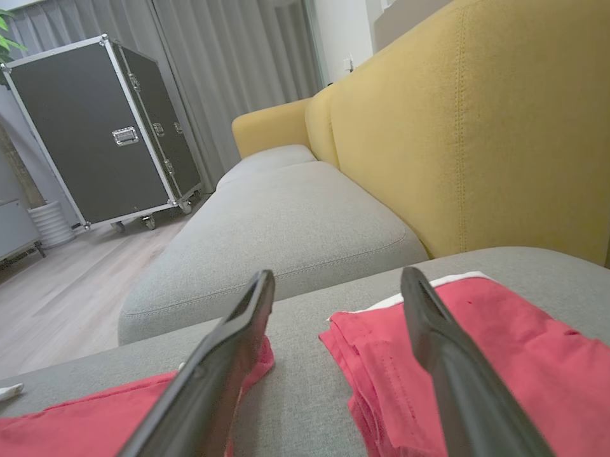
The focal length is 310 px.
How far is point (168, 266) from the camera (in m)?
0.58
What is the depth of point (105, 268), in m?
1.79
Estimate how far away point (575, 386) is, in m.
0.16
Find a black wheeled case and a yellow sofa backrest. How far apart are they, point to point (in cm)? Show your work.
Black wheeled case: at (98, 127), depth ≈ 207.6 cm
Yellow sofa backrest: at (466, 127), depth ≈ 42.9 cm
Offset across the image ≈ 191.3 cm
Depth offset = 207.6 - 42.9 = 164.7 cm
Straight-line distance = √(offset across the image² + depth offset²) = √(191.3² + 164.7²) = 252.4 cm
